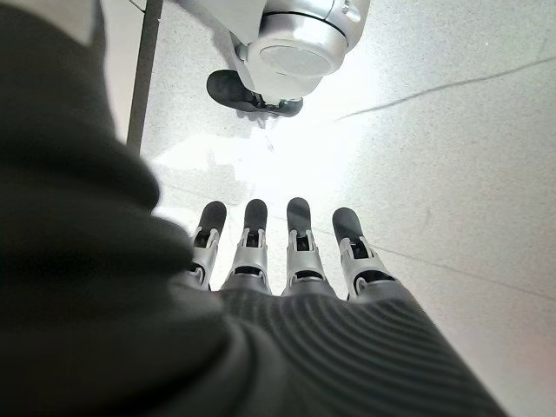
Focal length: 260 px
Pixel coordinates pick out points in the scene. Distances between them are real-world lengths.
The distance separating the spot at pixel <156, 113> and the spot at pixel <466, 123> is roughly 56.6cm.
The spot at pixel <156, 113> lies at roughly 50.9cm from the camera.
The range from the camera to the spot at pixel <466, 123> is 44.6cm.
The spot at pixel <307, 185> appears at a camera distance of 51.0cm.
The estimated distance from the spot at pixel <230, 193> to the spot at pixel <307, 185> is 15.9cm.
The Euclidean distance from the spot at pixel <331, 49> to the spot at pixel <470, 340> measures 64.9cm.
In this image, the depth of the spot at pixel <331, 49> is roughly 19.3cm.
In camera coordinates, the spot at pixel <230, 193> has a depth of 53.9cm.
